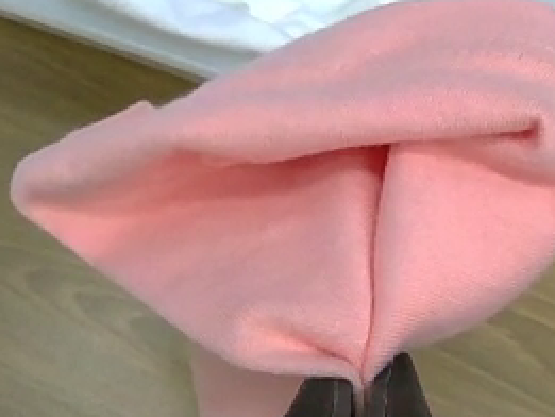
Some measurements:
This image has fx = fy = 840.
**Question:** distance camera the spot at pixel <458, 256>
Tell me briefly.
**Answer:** Somewhere near 13.0 centimeters.

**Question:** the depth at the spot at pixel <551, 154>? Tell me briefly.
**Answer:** The camera is 12.7 centimeters from the spot at pixel <551, 154>.

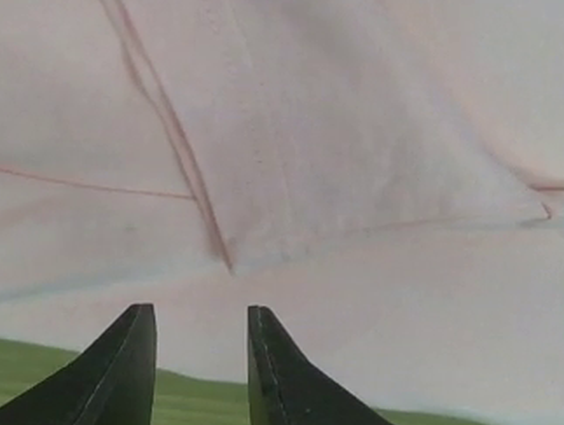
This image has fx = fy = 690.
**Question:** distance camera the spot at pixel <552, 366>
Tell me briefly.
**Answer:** Somewhere near 25.7 centimeters.

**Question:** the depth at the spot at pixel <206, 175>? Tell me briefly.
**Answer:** The camera is 20.1 centimeters from the spot at pixel <206, 175>.

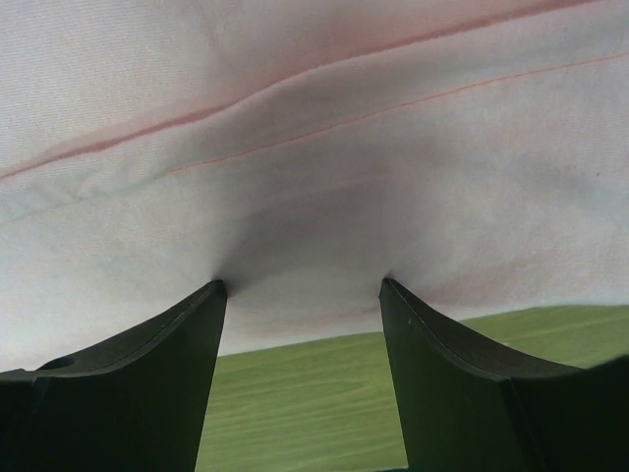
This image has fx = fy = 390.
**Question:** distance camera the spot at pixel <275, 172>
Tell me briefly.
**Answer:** Somewhere near 12.1 centimeters.

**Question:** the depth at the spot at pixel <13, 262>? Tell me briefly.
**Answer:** The camera is 14.5 centimeters from the spot at pixel <13, 262>.

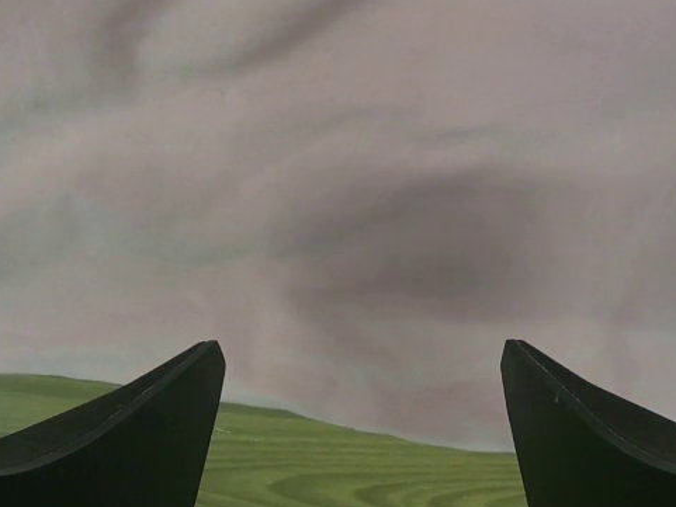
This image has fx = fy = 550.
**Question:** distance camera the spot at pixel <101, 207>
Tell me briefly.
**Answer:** Somewhere near 19.1 centimeters.

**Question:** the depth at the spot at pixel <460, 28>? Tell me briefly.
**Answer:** The camera is 15.1 centimeters from the spot at pixel <460, 28>.

